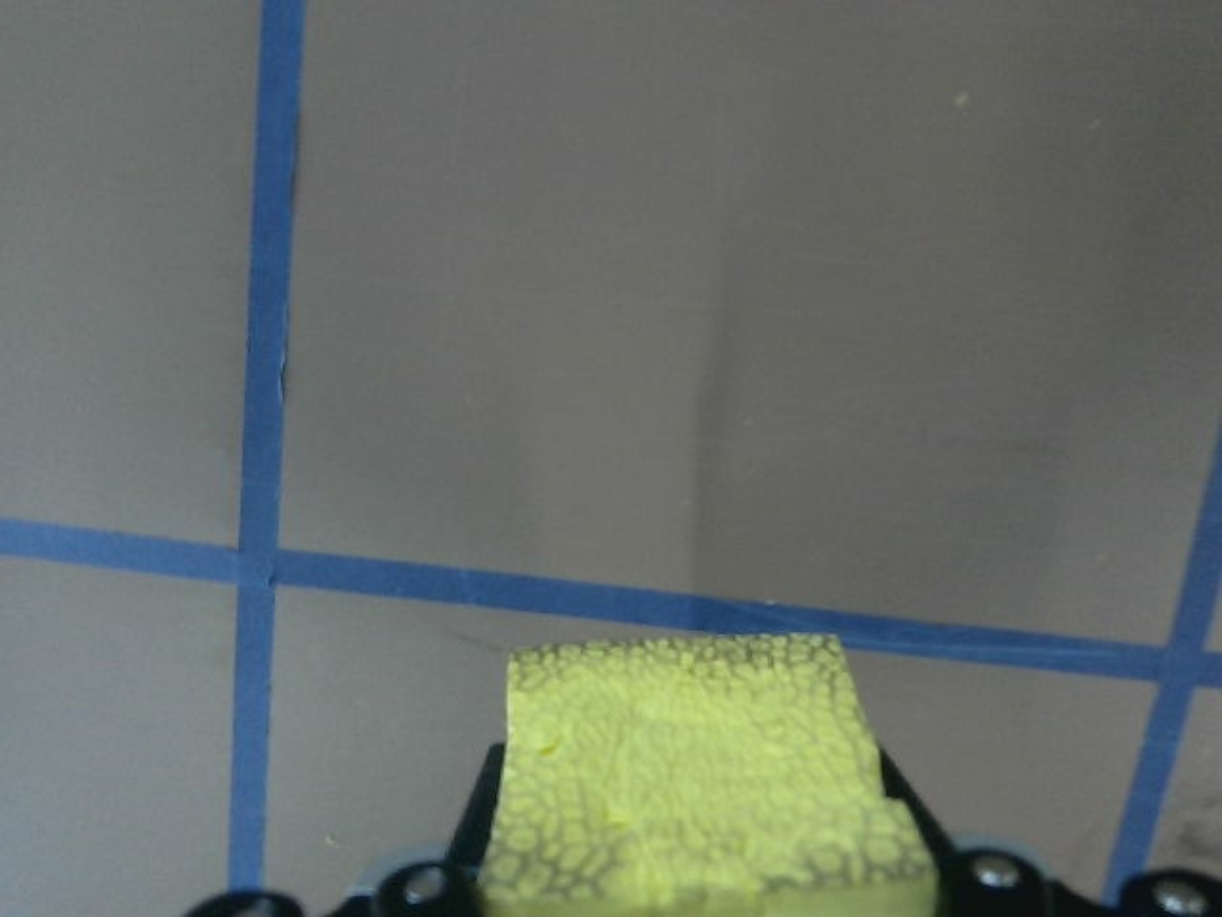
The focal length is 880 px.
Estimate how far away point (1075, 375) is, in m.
0.216
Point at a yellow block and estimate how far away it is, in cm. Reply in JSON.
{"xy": [694, 774], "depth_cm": 13.2}
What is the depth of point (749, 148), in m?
0.208
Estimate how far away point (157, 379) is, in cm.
22.4
